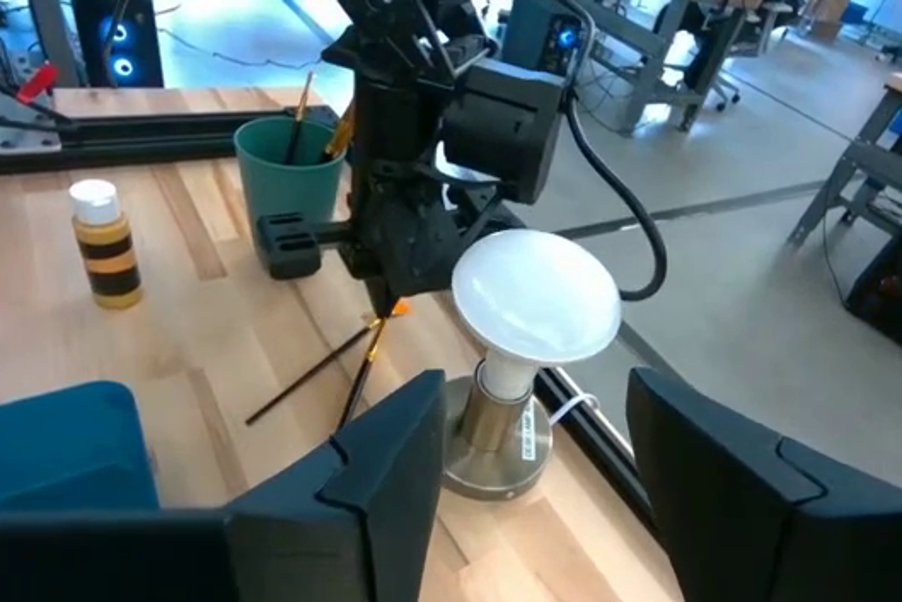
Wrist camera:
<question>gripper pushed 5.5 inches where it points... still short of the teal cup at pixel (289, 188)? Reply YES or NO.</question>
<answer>YES</answer>
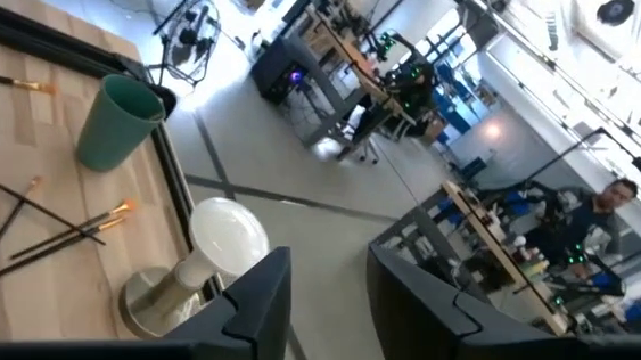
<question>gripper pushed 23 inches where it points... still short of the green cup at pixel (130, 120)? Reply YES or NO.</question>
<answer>NO</answer>
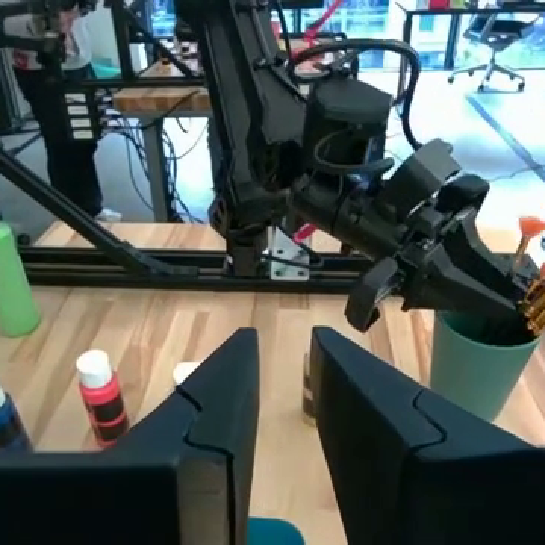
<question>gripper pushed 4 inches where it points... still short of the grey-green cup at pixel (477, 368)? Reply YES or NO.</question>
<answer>YES</answer>
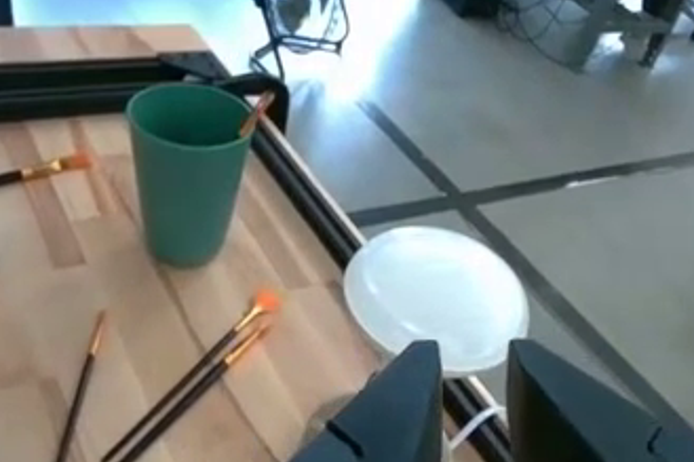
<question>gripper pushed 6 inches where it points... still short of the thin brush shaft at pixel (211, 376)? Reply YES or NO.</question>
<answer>YES</answer>
